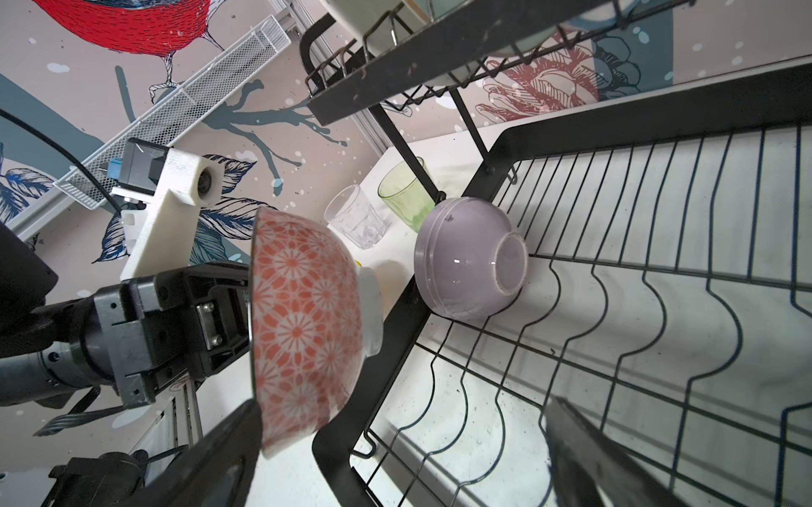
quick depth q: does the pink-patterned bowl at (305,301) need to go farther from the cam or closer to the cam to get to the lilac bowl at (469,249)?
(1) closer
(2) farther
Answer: (2)
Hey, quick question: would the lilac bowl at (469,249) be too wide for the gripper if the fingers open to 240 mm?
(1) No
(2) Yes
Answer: (1)
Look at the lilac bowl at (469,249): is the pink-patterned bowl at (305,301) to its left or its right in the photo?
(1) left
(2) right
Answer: (1)
